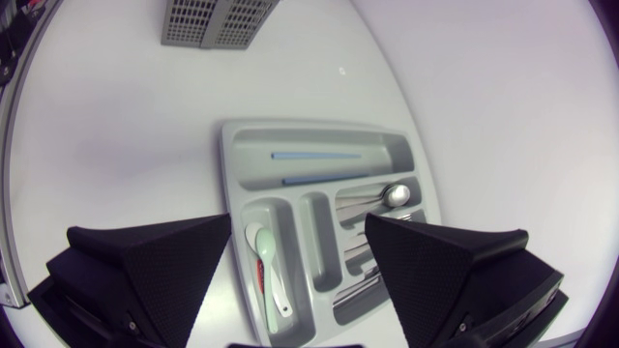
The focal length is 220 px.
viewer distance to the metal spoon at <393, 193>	0.38 meters.
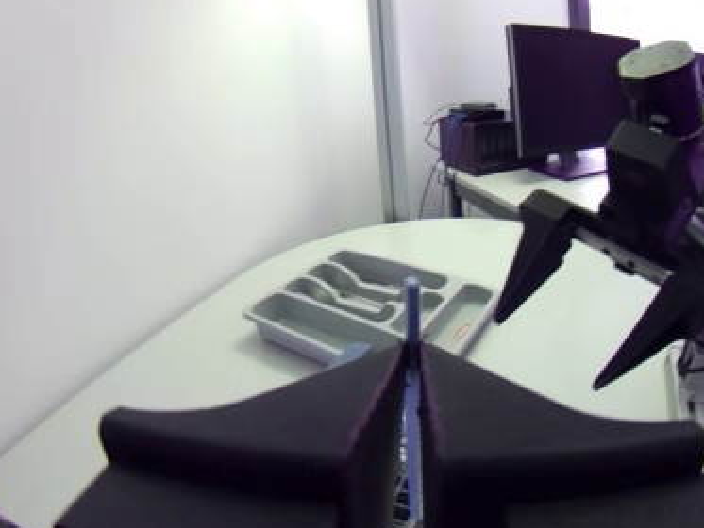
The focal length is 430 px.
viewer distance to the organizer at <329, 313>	0.71 meters.
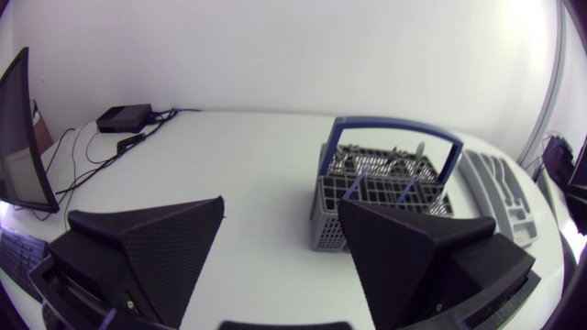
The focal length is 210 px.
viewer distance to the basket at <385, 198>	0.27 meters.
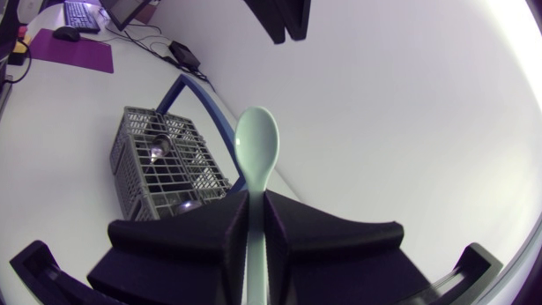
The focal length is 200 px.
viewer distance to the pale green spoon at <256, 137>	0.10 meters.
